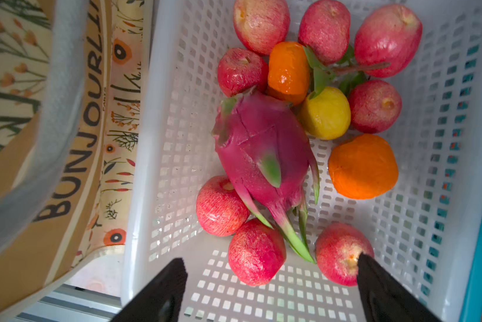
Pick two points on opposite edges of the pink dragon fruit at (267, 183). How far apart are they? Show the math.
Actual size ≈ 8.1 cm
Edge pixels: (241, 199), (314, 156)
Size in the image = sqrt((314 - 241)^2 + (199 - 156)^2) = 85 px
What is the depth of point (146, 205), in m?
0.164
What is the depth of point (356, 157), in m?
0.190
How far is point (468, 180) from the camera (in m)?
0.150
